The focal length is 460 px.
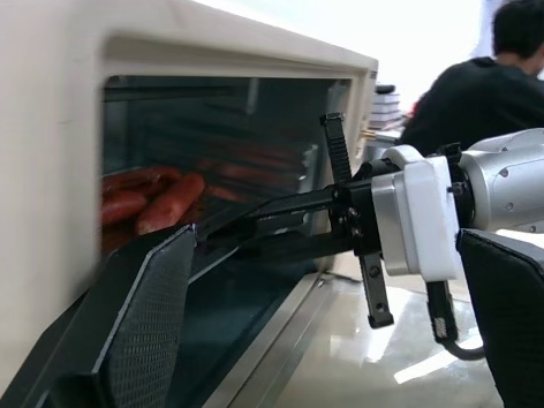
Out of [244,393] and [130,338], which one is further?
[244,393]

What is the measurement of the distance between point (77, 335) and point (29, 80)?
0.050 metres

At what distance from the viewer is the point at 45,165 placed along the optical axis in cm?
8.7

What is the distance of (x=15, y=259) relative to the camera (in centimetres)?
8.8

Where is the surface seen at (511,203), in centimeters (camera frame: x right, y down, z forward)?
(12.2, 0.0, 22.5)

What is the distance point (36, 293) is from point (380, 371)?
255 millimetres

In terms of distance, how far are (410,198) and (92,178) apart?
135mm

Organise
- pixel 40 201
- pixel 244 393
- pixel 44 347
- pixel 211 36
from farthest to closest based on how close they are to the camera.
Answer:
pixel 244 393 > pixel 211 36 > pixel 40 201 > pixel 44 347

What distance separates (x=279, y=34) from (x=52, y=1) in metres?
0.089

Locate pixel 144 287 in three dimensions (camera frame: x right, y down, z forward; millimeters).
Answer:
(-21, 14, 74)

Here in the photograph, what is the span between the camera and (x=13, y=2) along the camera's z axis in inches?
3.22

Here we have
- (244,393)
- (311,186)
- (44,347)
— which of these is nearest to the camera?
(44,347)

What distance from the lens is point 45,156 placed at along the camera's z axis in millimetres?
86

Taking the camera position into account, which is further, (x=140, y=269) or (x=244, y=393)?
(x=244, y=393)

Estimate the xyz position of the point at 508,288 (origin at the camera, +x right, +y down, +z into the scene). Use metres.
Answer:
(0.042, 0.015, 0.078)

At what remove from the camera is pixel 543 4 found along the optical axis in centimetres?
102.5

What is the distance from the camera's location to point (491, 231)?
22.6 cm

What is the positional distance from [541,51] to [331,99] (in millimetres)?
966

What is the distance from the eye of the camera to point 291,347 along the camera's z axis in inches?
11.94

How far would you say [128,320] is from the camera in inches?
2.63

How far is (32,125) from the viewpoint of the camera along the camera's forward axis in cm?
8.7

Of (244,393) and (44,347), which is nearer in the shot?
(44,347)

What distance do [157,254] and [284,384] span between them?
212mm
